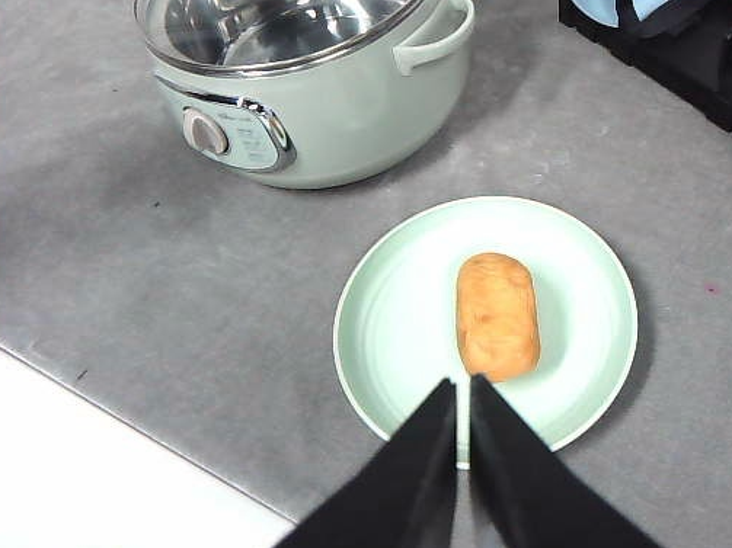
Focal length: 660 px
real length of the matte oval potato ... 9 cm
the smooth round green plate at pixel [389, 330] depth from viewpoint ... 45 cm
